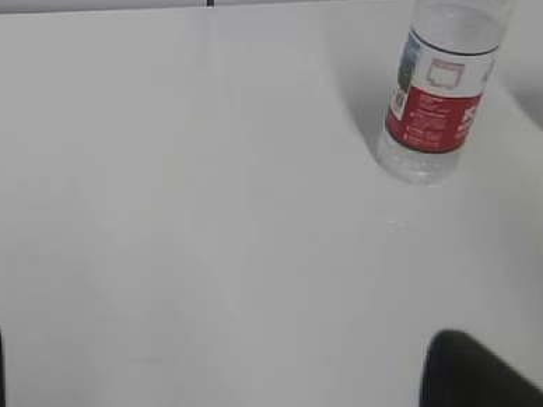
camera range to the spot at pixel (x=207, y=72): 0.601 meters
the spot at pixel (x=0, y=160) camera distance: 0.500 meters
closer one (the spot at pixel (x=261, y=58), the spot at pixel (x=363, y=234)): the spot at pixel (x=363, y=234)
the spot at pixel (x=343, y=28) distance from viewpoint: 0.667 meters
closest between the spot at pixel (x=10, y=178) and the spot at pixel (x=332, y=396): the spot at pixel (x=332, y=396)
